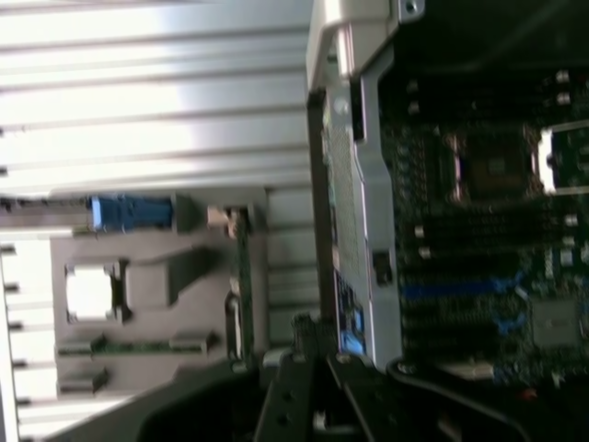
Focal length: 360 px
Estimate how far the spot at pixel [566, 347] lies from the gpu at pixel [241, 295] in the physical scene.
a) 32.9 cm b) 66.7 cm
a) 32.9 cm

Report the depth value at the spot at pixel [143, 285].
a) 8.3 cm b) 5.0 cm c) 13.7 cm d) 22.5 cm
d) 22.5 cm

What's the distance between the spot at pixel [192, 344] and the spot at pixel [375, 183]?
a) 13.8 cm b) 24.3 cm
b) 24.3 cm

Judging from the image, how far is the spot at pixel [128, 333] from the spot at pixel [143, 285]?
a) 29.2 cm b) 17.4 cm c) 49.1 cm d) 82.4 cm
b) 17.4 cm

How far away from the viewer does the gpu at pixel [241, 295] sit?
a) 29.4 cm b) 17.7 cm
a) 29.4 cm

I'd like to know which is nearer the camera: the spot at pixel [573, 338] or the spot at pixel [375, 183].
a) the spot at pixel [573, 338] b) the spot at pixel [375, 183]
b) the spot at pixel [375, 183]

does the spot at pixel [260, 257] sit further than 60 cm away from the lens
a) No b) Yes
a) No

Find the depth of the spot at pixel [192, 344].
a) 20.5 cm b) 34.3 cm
b) 34.3 cm

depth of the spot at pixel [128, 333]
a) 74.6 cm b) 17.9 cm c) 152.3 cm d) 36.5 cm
d) 36.5 cm

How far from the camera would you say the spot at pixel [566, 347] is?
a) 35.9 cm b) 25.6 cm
a) 35.9 cm

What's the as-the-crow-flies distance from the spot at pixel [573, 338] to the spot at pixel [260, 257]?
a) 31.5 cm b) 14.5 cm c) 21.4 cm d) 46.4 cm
a) 31.5 cm

